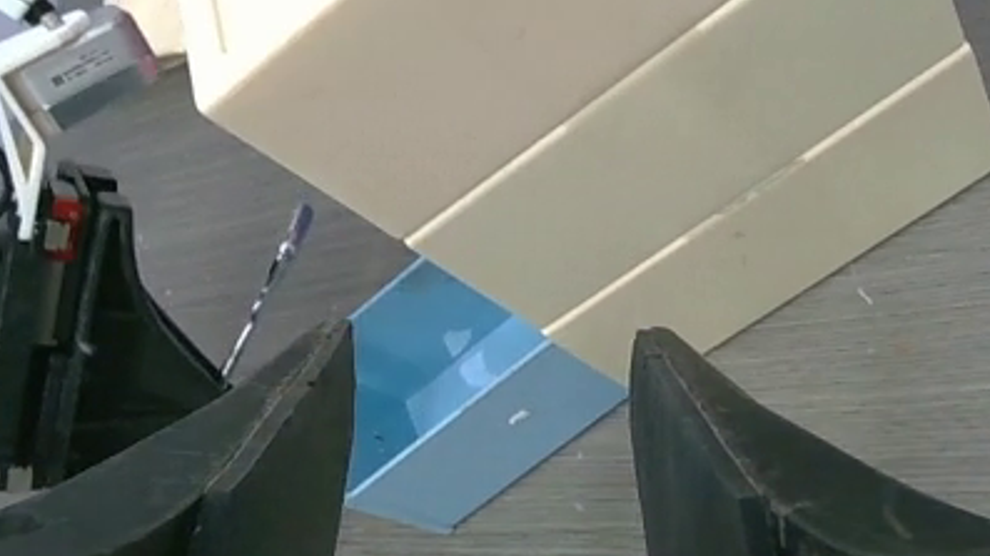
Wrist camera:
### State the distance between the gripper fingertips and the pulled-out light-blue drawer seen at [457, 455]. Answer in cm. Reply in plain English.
The pulled-out light-blue drawer lies roughly 24.4 cm from the fingertips.

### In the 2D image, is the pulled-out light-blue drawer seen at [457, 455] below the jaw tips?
Yes.

